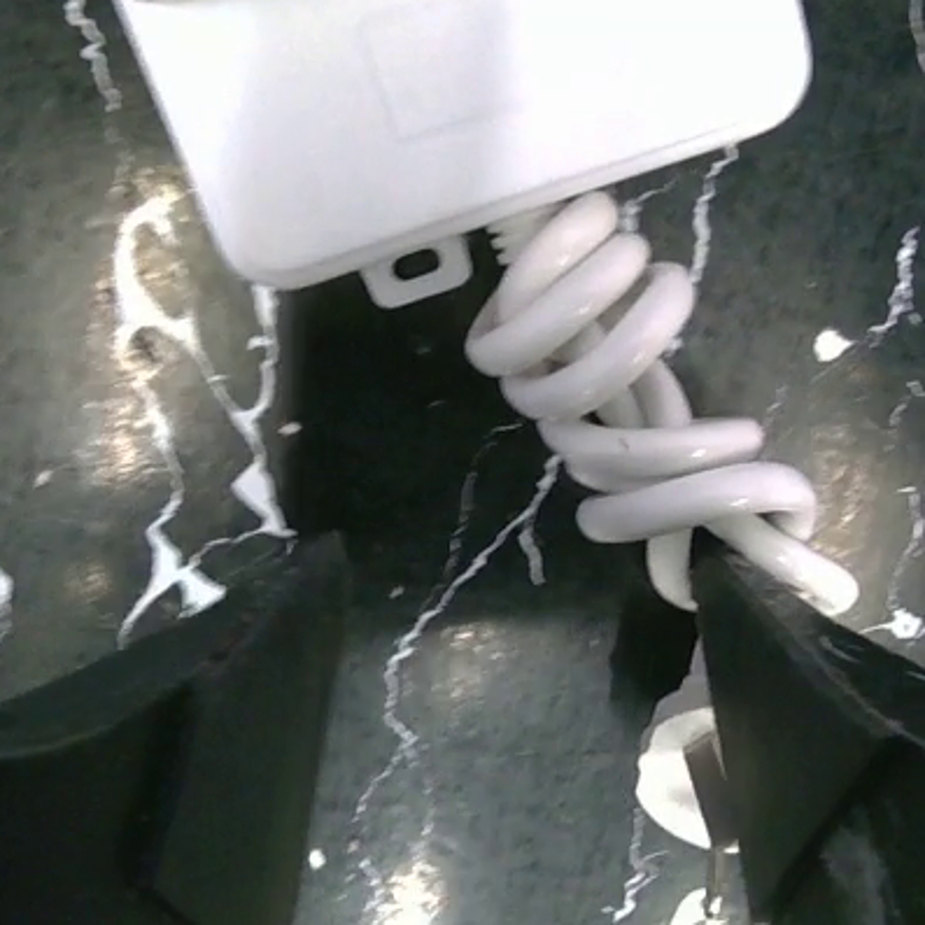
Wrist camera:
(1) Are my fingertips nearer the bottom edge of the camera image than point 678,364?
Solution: yes
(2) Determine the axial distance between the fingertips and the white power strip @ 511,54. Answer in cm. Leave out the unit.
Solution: 2.7
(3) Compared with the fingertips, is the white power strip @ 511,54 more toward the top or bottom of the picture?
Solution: top
